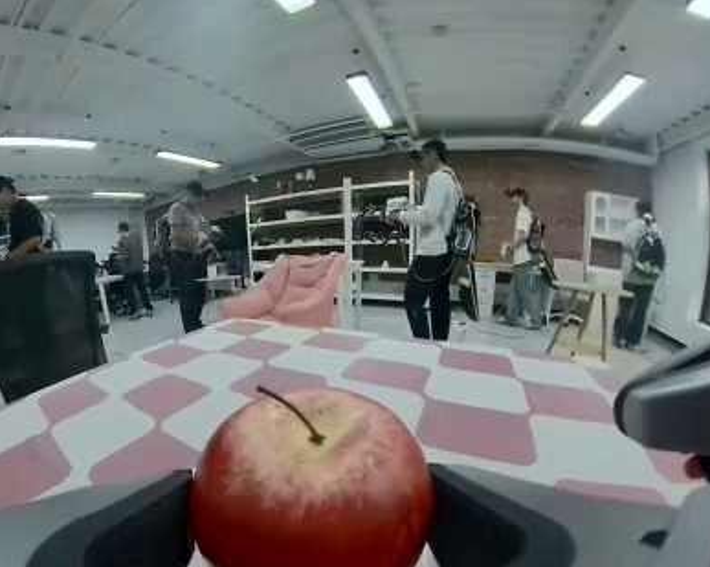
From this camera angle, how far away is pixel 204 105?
10.286 feet

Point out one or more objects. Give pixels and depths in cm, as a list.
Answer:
- red apple [310, 505]: 5.2 cm

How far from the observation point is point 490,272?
412.7 cm

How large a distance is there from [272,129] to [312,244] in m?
2.01

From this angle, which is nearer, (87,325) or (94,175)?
(87,325)

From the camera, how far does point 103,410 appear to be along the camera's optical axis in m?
0.17

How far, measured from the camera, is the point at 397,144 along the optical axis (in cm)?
458.3

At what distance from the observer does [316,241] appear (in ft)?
16.29

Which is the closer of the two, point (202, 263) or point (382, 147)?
point (202, 263)

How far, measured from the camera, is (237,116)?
11.867ft

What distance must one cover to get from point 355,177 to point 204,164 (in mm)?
2605

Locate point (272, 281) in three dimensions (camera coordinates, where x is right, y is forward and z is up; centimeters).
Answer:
(-64.3, 212.4, 2.7)

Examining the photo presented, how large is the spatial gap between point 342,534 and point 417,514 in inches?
0.87

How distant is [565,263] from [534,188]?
130.2 centimetres

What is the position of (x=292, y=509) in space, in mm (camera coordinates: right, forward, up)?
(-14, 51, -53)

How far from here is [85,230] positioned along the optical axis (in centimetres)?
411.1

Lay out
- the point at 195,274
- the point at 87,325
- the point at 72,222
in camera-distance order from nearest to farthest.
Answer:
the point at 87,325, the point at 195,274, the point at 72,222

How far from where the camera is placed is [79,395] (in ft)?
0.62
